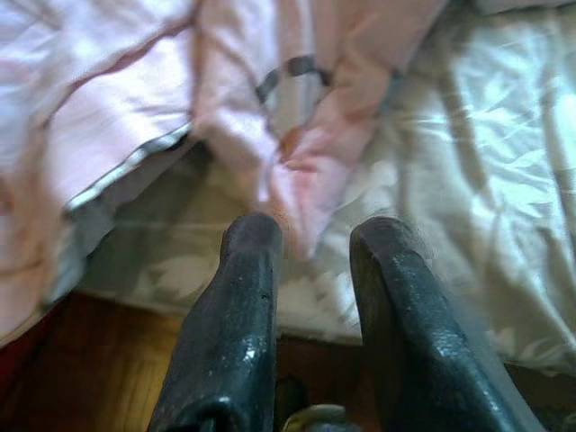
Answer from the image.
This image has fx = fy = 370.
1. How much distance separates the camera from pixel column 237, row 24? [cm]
approx. 21.6 cm
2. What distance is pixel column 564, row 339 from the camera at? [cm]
approx. 28.5 cm
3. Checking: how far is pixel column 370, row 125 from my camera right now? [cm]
approx. 26.5 cm
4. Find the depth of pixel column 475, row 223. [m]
approx. 0.271 m
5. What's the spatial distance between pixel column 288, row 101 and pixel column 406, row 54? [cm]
approx. 8.5 cm
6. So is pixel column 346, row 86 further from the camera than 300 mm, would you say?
no
